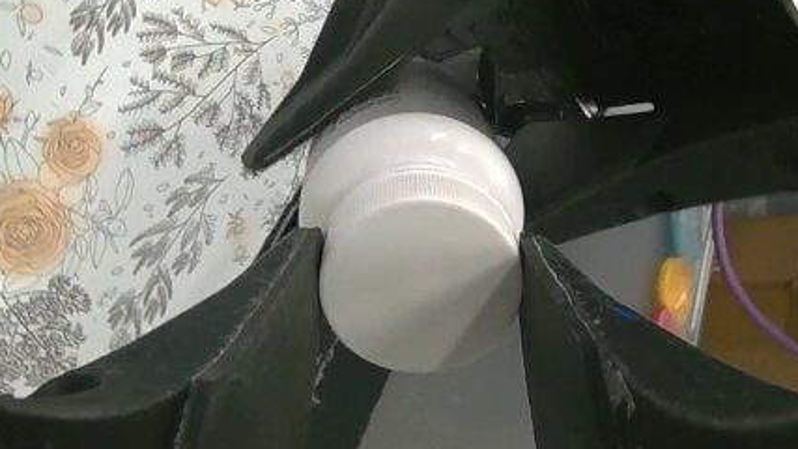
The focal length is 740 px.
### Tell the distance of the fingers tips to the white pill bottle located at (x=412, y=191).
around 0.021 m

